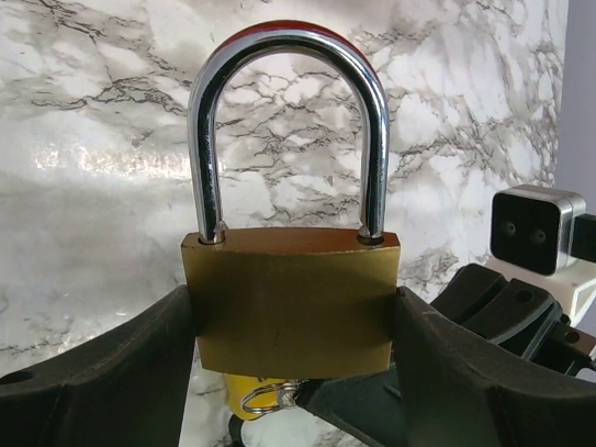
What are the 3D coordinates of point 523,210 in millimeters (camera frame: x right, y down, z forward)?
(121, -7, 227)

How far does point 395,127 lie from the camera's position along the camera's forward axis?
13.86 inches

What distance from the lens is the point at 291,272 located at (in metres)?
0.129

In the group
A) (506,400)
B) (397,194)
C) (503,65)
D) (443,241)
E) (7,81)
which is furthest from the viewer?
(503,65)

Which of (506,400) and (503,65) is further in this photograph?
(503,65)

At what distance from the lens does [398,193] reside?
0.359 meters

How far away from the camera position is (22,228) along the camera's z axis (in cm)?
18.0

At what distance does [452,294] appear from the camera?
213mm

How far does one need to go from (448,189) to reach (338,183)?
0.159 m

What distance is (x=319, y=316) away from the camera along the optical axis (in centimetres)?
13.4

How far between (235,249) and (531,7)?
22.79 inches

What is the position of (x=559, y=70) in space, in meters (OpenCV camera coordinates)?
(0.381, -0.223, 0.618)

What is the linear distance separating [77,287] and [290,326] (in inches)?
4.49

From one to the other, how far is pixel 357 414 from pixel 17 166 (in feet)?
0.557

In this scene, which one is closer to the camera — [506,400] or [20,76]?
[506,400]

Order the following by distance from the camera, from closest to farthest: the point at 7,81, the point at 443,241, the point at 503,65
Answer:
1. the point at 7,81
2. the point at 443,241
3. the point at 503,65

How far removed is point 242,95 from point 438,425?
8.20 inches

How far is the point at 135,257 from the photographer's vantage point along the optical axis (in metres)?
0.212

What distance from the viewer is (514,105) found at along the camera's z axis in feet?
1.686

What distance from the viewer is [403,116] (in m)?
0.359

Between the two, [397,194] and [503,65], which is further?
[503,65]

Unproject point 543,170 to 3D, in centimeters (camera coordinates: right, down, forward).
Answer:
(34.9, -7.5, 59.7)

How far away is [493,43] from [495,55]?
13 mm
